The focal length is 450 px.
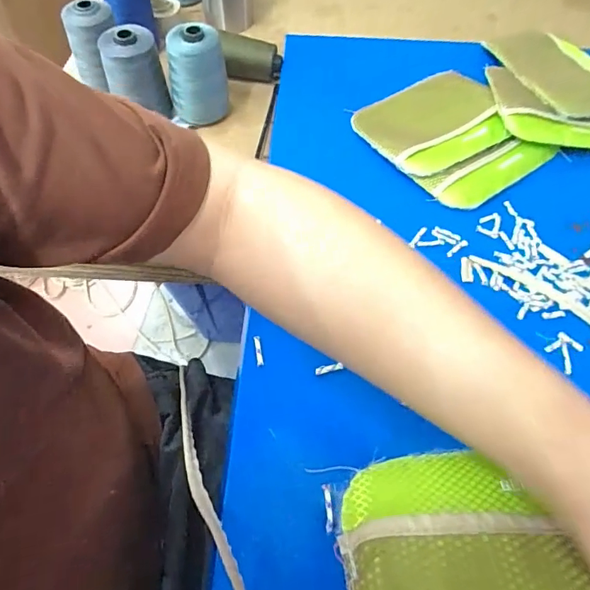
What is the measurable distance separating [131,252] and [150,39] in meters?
0.393

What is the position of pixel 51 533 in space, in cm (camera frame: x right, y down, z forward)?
(-15.1, 14.6, 28.7)

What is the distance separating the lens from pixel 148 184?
8.22 inches

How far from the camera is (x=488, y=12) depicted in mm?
735

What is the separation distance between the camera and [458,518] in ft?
0.702

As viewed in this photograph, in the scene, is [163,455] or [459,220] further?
[459,220]

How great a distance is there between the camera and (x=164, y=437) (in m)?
0.446

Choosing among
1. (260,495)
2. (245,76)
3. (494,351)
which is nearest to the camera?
(494,351)

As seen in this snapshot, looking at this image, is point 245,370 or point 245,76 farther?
point 245,76

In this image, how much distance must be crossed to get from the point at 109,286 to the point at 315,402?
1.030m

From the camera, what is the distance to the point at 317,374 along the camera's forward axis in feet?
1.338

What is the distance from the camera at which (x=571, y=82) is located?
59.4 cm

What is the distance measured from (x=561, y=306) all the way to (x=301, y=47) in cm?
50.5

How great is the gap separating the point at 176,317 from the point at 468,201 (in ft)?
3.085

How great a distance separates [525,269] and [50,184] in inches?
17.45

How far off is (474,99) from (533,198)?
15.2cm

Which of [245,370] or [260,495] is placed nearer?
[260,495]

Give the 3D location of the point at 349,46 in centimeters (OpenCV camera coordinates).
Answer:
(8.2, -37.7, 65.1)

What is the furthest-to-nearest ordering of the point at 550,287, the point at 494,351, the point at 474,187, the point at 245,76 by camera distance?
the point at 245,76 > the point at 474,187 > the point at 550,287 > the point at 494,351

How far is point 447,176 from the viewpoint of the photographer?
1.664 feet

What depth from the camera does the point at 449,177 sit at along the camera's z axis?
507 millimetres

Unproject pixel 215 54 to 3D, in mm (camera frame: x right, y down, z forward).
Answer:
(-95, -288, 508)

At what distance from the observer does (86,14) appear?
1.643 feet
